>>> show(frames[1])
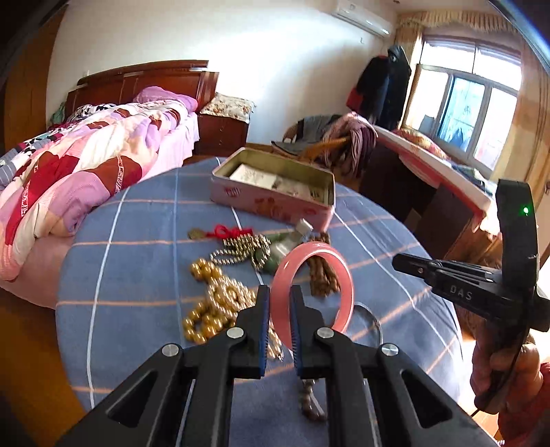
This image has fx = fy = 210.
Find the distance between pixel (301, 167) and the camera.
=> About 41.2 centimetres.
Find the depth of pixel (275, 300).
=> About 11.9 centimetres.
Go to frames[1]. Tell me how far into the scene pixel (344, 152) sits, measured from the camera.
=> About 115.5 centimetres.
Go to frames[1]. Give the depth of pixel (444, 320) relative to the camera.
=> About 20.7 centimetres.
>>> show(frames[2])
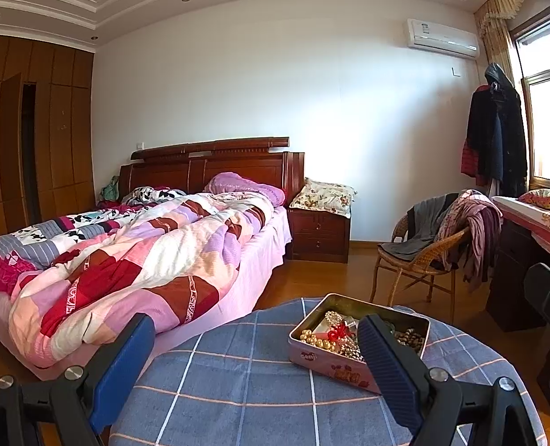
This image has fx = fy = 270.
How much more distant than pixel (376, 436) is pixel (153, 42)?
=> About 227.3 centimetres.
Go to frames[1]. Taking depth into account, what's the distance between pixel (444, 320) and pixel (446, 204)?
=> About 102.4 centimetres.
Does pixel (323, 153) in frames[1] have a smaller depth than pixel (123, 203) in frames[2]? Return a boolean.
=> True
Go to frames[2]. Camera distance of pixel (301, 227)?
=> About 228.0 centimetres.
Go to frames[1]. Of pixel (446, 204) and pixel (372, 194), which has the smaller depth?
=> Pixel (446, 204).
